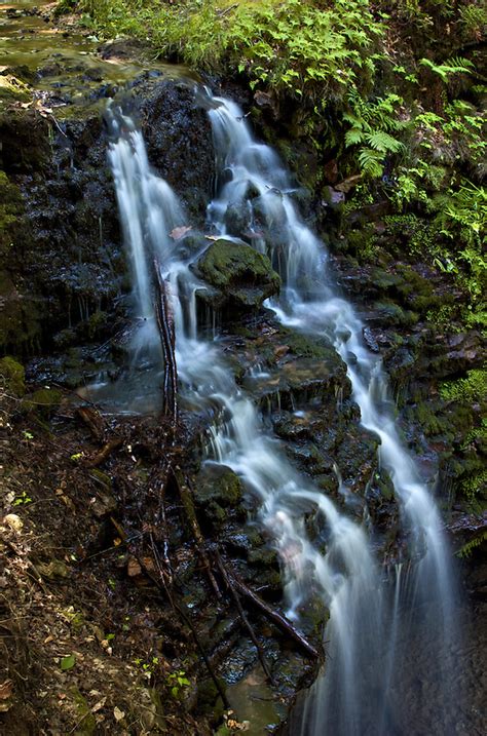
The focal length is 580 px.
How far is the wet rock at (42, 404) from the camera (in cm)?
493.4
